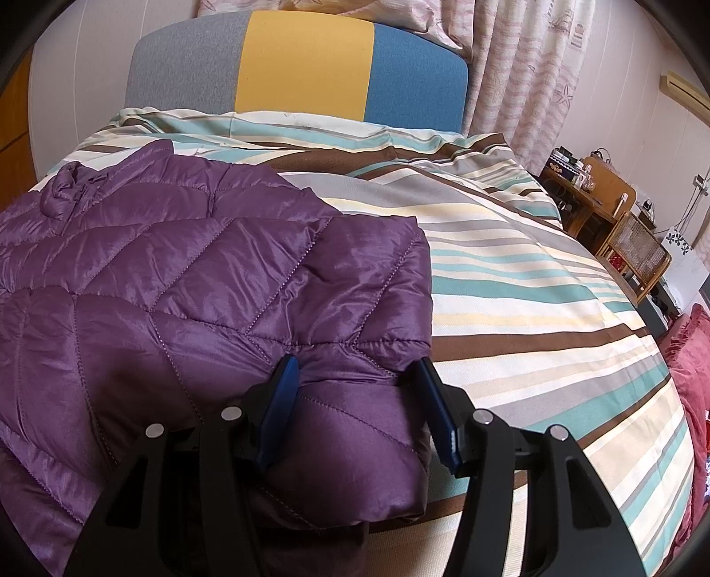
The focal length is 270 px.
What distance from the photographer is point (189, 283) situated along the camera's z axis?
11.7 centimetres

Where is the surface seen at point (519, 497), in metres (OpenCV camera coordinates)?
(0.083, 0.100, 0.091)

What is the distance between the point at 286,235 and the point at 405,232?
0.223ft

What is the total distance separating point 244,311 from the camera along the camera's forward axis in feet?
0.40

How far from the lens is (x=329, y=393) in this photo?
0.346 ft

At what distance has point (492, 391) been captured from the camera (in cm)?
14.2

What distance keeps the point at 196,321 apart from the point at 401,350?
3.72 inches

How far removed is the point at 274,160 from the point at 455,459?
1.080 ft

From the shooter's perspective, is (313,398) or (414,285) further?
(414,285)

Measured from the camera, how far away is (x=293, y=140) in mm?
629

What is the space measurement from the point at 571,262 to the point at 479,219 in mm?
177

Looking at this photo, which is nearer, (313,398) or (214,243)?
(313,398)

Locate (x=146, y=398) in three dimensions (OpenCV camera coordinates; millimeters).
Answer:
(-88, 43, 85)

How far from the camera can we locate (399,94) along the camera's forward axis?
27.42 inches

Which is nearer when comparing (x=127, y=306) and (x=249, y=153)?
(x=127, y=306)

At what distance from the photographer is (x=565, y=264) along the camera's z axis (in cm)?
27.2

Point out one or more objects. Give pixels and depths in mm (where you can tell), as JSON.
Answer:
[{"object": "striped bed cover", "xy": [510, 275], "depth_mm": 222}, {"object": "patterned curtain", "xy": [524, 67]}, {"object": "red cushion", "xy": [692, 377]}, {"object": "purple quilted jacket", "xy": [200, 289], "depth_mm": 117}]

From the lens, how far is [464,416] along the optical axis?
7.6 cm
